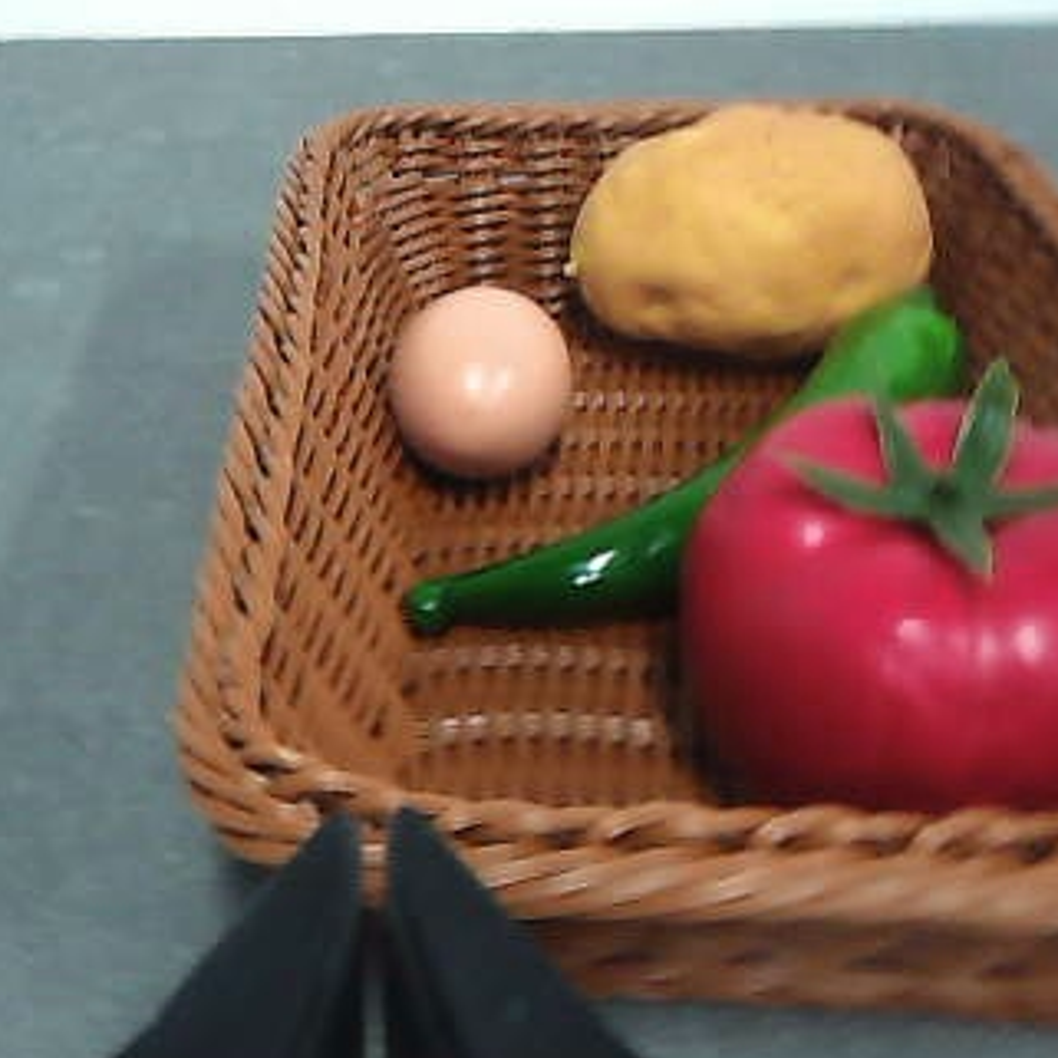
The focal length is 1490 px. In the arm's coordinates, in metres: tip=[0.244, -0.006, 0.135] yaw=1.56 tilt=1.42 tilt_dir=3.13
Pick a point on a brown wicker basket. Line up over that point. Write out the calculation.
Brown wicker basket: pixel (285, 529)
Where the gripper would land: below the picture
Error right in the picture ≈ -0.016 m
Error up in the picture ≈ 0.134 m
Picture right, in the arm's axes = (cos(yaw), sin(yaw)) = (cos(1.56), sin(1.56)) = (0.011, 1.000)
Picture up, in the arm's axes = (-sin(yaw), cos(yaw)) = (-1.000, 0.011)
Move = error right · picture right + error up · picture up = -0.016 · (0.011, 1.000) + 0.134 · (-1.000, 0.011) = (-0.134, -0.015) m
Goal = tip + move = (0.244, -0.006) + (-0.134, -0.015) = (0.110, -0.021) m
Length of the move = √((-0.134)² + (-0.015)²) = 0.135 m
Lined up before the move (within 0.02 m)? 0.135 ≥ 0.02, so no
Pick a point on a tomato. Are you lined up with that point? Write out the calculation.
Tomato: pixel (954, 614)
Where the gripper would land: below the picture
Error right in the picture ≈ 0.085 m
Error up in the picture ≈ 0.093 m
Picture right, in the arm's axes = (cos(yaw), sin(yaw)) = (cos(1.56), sin(1.56)) = (0.011, 1.000)
Picture up, in the arm's axes = (-sin(yaw), cos(yaw)) = (-1.000, 0.011)
Move = error right · picture right + error up · picture up = 0.085 · (0.011, 1.000) + 0.093 · (-1.000, 0.011) = (-0.092, 0.086) m
Goal = tip + move = (0.244, -0.006) + (-0.092, 0.086) = (0.152, 0.080) m
Length of the move = √((-0.092)² + 0.086²) = 0.126 m
Lined up (within 0.02 m)? 0.126 ≥ 0.02, so no
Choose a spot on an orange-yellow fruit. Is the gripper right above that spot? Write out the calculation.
Orange-yellow fruit: pixel (753, 219)
Where the gripper would land: below the picture
Error right in the picture ≈ 0.092 m
Error up in the picture ≈ 0.264 m
Picture right, in the arm's axes = (cos(yaw), sin(yaw)) = (cos(1.56), sin(1.56)) = (0.011, 1.000)
Picture up, in the arm's axes = (-sin(yaw), cos(yaw)) = (-1.000, 0.011)
Move = error right · picture right + error up · picture up = 0.092 · (0.011, 1.000) + 0.264 · (-1.000, 0.011) = (-0.263, 0.095) m
Goal = tip + move = (0.244, -0.006) + (-0.263, 0.095) = (-0.019, 0.089) m
Length of the move = √((-0.263)² + 0.095²) = 0.280 m
Lined up (within 0.02 m)? 0.280 ≥ 0.02, so no
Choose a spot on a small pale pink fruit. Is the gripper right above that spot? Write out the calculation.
Small pale pink fruit: pixel (479, 377)
Where the gripper would land: below the picture
Error right in the picture ≈ 0.023 m
Error up in the picture ≈ 0.216 m
Picture right, in the arm's axes = (cos(yaw), sin(yaw)) = (cos(1.56), sin(1.56)) = (0.011, 1.000)
Picture up, in the arm's axes = (-sin(yaw), cos(yaw)) = (-1.000, 0.011)
Move = error right · picture right + error up · picture up = 0.023 · (0.011, 1.000) + 0.216 · (-1.000, 0.011) = (-0.216, 0.025) m
Goal = tip + move = (0.244, -0.006) + (-0.216, 0.025) = (0.028, 0.019) m
Length of the move = √((-0.216)² + 0.025²) = 0.217 m
Lined up (within 0.02 m)? 0.217 ≥ 0.02, so no
